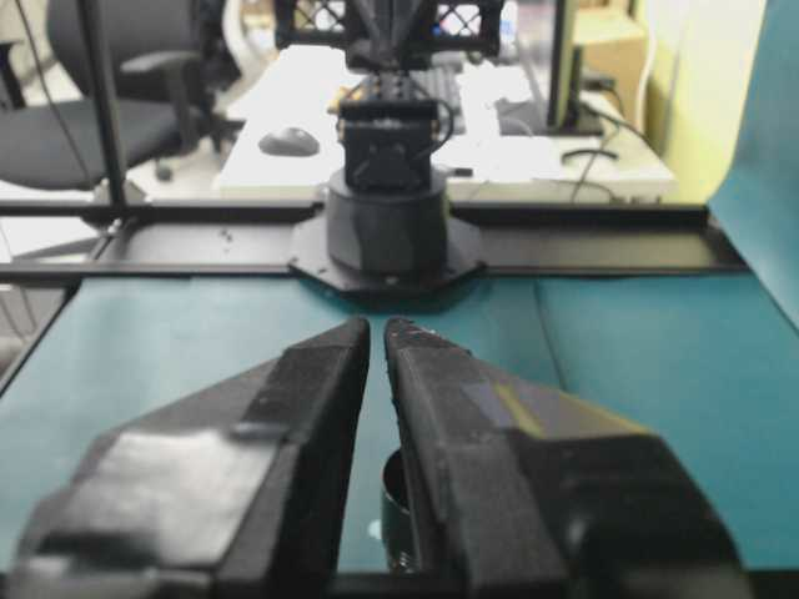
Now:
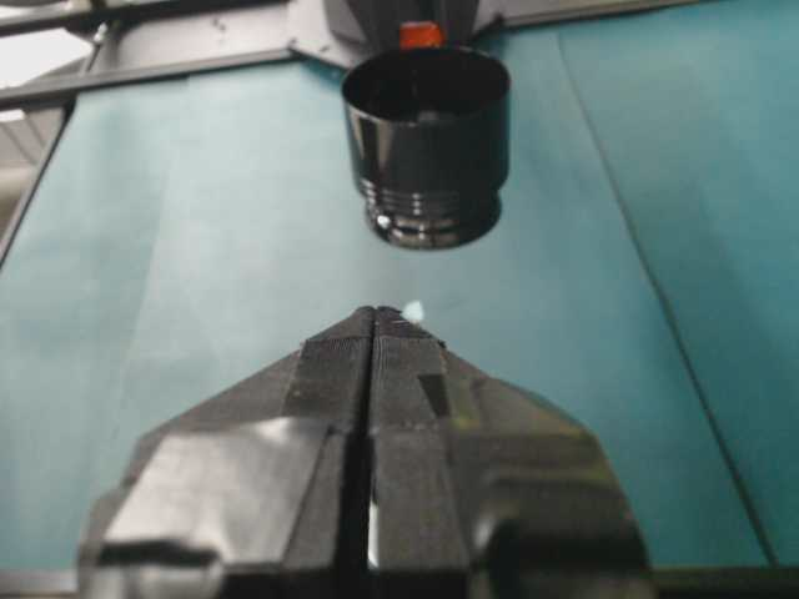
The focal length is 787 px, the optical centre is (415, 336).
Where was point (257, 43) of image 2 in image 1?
[260, 256]
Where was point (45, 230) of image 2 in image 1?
[30, 398]
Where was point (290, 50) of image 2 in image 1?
[290, 267]
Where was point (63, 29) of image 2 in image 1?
[79, 217]
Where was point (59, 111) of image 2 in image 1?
[61, 291]
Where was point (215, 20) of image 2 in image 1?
[224, 231]
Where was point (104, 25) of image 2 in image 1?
[119, 220]
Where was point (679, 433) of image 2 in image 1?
out of view
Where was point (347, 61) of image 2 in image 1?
[341, 284]
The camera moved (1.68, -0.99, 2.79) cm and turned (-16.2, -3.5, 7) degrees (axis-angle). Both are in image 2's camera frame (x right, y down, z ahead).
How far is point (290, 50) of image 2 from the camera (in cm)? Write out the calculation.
Same point in image 1: (290, 267)
Lens distortion: small
With the camera's turn undone = (290, 267) rotated by (16.2, 3.5, -7) degrees = (311, 47)
Disparity in x = 311 - 290 = 21 px
Pixels from centre = 311 - 415 = -104 px
Depth = (focal length · move right - pixels from centre · move ahead) / disparity = (787 · 1.68 - (-104) · 2.79) / 21 = (1322.16 - (-290.16)) / 21 = 1612.32 / 21 = 76.8 cm
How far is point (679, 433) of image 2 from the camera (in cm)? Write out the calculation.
Same point in image 1: out of view, so can't triangulate
Depth by eye ≈ 41.2 cm
